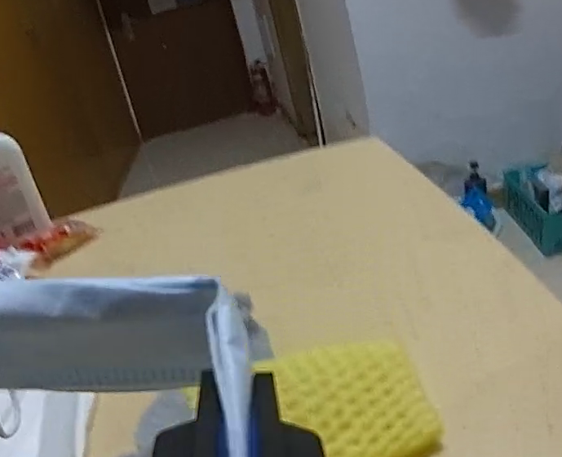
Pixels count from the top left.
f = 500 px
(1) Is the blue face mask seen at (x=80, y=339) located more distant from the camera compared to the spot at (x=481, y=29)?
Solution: no
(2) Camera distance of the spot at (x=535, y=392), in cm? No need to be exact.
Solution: 23 cm
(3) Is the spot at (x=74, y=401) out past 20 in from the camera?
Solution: no
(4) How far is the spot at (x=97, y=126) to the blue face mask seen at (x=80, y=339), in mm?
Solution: 3090 mm
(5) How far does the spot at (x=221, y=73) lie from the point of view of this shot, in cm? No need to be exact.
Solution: 409 cm
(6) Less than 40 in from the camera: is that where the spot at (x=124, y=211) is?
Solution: yes
